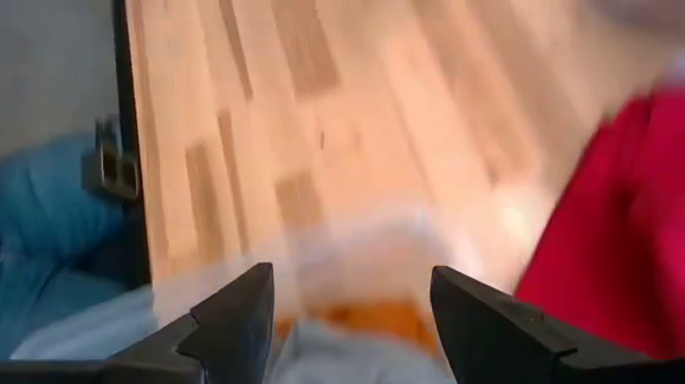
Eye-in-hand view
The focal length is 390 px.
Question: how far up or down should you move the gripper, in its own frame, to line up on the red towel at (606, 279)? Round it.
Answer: It's 8 centimetres down in the gripper's frame.

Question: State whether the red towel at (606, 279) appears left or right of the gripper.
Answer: The red towel at (606, 279)? right.

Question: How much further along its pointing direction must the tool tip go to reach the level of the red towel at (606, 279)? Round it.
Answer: Around 14 centimetres forward.

